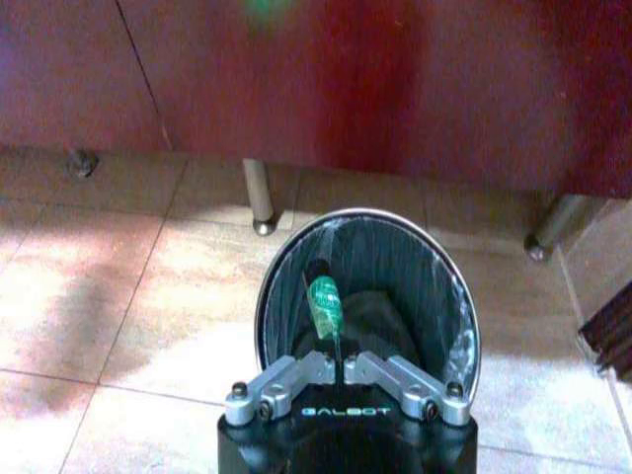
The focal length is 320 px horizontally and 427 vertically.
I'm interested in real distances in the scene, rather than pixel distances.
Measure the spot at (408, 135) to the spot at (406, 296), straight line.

193 mm

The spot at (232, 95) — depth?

496 mm

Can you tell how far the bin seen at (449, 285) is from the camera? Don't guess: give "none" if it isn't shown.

372 mm

